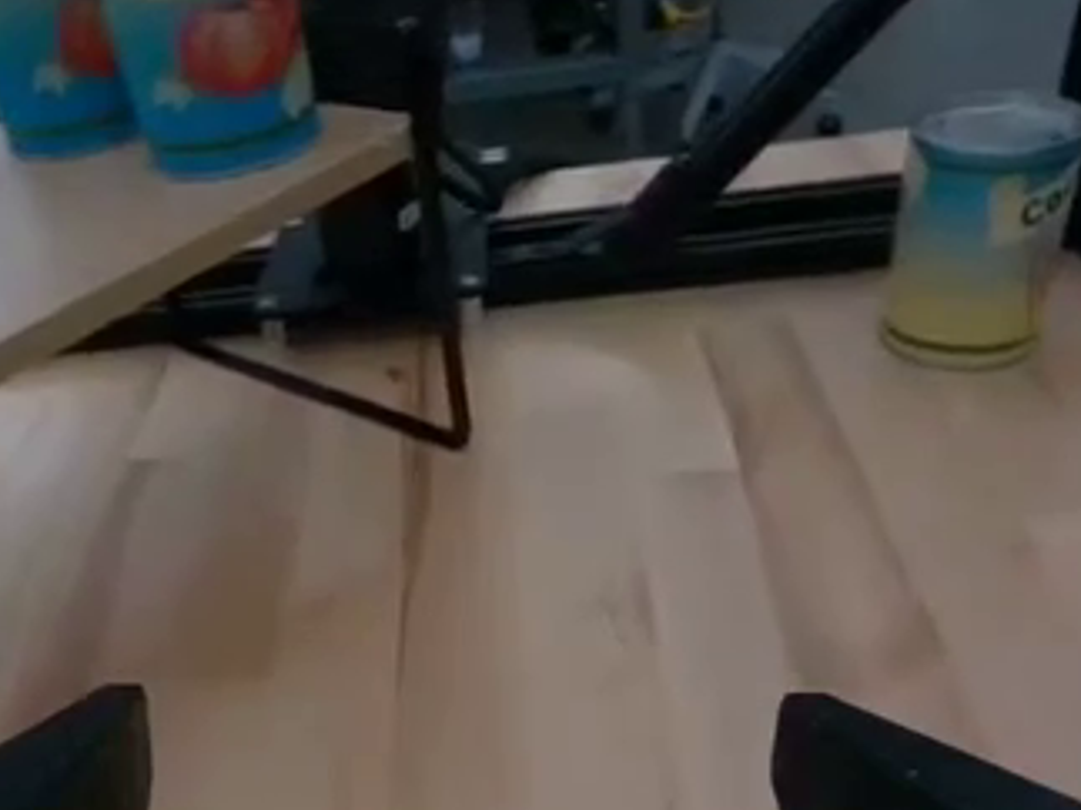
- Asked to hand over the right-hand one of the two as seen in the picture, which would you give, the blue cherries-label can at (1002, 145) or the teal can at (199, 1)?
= the blue cherries-label can
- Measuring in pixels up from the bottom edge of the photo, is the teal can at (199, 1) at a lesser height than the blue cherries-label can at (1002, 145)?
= no
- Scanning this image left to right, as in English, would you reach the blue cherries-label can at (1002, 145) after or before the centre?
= after
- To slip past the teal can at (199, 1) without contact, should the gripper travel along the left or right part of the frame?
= right
